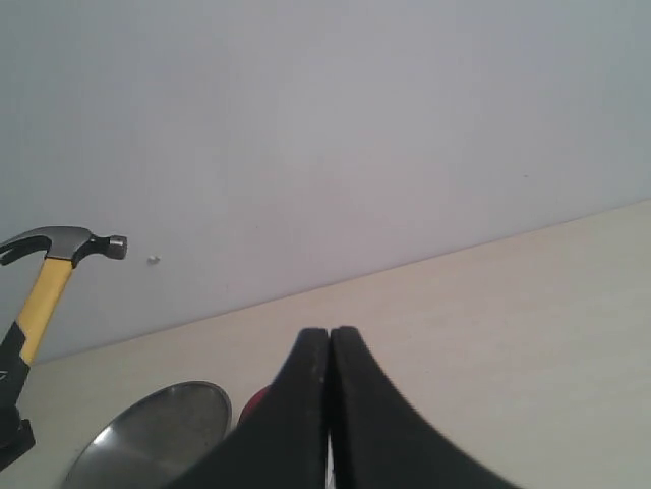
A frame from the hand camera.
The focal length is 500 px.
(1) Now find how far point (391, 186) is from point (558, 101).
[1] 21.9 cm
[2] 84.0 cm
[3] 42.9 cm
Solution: 1
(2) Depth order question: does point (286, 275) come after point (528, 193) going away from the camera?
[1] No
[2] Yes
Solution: 2
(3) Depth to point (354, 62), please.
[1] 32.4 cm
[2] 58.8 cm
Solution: 2
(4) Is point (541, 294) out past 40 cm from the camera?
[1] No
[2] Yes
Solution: 2
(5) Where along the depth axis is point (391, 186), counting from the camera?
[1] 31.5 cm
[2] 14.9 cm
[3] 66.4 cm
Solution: 3
